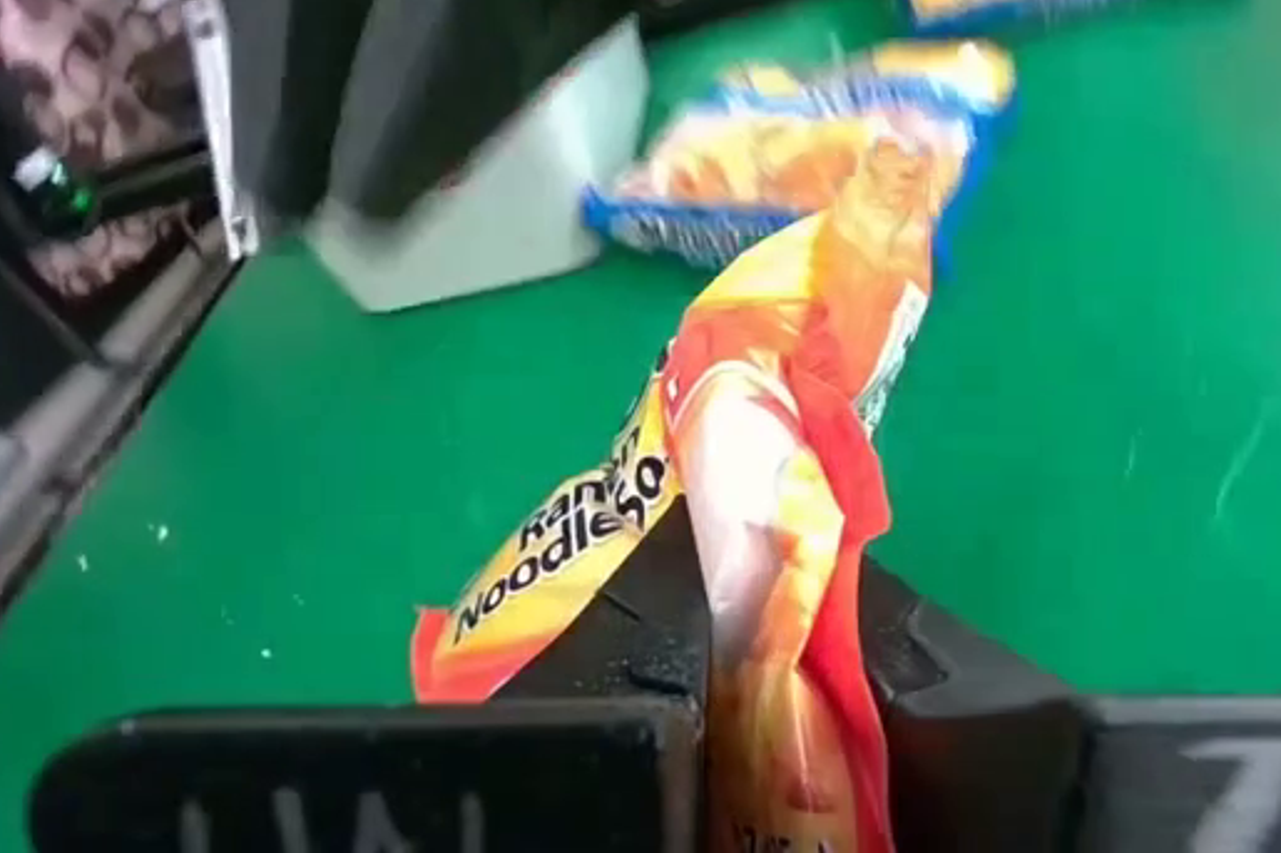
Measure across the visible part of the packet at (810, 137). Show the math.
Real size ~ 15.9 cm
Edge pixels: (587, 225), (1008, 59)
Apparent size = sqrt((1008 - 587)**2 + (225 - 59)**2) = 453 px
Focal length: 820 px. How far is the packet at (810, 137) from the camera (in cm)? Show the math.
Distance = focal length * real size / apparent size = 820 * 15.9 / 453 = 28.8 cm
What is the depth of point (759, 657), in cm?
7.5
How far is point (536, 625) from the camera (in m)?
0.12
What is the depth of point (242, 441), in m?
0.32
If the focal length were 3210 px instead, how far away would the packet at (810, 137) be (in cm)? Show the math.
Distance = focal length * real size / apparent size = 3210 * 15.9 / 453 = 112.7 cm
